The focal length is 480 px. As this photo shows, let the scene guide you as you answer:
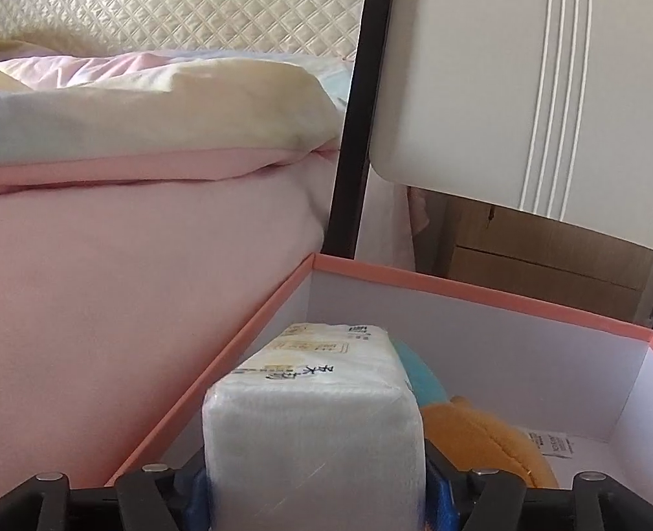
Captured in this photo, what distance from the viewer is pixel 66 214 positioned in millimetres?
213

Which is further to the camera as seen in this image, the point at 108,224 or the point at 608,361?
the point at 608,361

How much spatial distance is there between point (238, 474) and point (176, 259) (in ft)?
0.446

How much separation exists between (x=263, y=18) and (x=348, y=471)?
117.3 cm

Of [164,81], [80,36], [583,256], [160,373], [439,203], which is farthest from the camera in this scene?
[80,36]

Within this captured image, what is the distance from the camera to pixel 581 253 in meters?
0.778

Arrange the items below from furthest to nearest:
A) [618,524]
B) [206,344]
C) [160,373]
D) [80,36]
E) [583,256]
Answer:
1. [80,36]
2. [583,256]
3. [206,344]
4. [160,373]
5. [618,524]

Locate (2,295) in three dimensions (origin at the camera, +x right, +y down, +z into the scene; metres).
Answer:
(-0.113, 0.007, 0.142)

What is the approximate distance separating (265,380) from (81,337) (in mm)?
82

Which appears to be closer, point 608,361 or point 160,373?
point 160,373

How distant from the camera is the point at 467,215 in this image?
30.84 inches

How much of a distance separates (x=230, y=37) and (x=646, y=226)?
1043 mm

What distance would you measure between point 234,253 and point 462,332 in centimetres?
18.7

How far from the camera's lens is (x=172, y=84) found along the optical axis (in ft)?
0.988

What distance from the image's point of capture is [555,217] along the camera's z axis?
352 millimetres

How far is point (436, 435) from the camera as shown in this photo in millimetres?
229

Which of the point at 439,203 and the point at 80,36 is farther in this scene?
the point at 80,36

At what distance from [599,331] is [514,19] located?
10.01 inches

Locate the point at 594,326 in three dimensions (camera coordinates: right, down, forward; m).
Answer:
(0.208, 0.041, 0.334)

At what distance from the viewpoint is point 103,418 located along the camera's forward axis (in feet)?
0.455

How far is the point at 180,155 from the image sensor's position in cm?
29.2

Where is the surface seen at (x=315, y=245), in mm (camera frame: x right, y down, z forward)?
(-8, -16, 376)

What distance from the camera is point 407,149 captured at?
36.8cm
